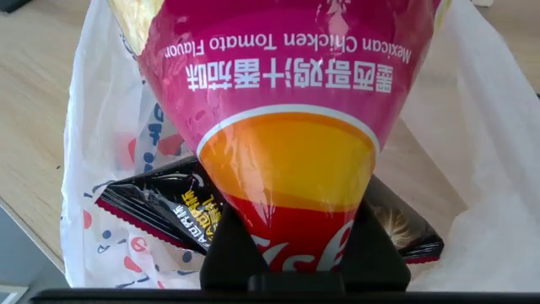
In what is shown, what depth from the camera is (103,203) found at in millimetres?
116

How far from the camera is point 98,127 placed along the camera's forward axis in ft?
0.580

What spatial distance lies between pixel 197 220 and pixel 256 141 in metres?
0.065

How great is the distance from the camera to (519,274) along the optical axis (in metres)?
0.166

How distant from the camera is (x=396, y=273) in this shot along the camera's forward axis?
6.6 cm

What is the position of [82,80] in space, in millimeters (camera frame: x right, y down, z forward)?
(-116, -45, 168)

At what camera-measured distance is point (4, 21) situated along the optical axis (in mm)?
499

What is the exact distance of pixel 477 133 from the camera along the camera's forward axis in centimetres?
22.4

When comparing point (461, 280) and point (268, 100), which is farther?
point (461, 280)

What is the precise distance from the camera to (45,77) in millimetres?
382

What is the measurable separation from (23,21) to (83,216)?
0.549 metres

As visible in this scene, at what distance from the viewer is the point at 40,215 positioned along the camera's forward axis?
10.18 inches

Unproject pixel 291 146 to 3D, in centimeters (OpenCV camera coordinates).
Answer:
(0.5, -0.1, 6.0)

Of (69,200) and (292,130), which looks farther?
(69,200)

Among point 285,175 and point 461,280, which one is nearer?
point 285,175

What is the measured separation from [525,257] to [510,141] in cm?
9.0

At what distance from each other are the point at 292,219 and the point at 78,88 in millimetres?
168

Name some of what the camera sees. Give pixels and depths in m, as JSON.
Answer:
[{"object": "black snack packet", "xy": [164, 210], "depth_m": 0.114}, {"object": "chips bag", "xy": [287, 110], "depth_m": 0.059}, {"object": "shopping bag", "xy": [93, 134], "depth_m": 0.173}]
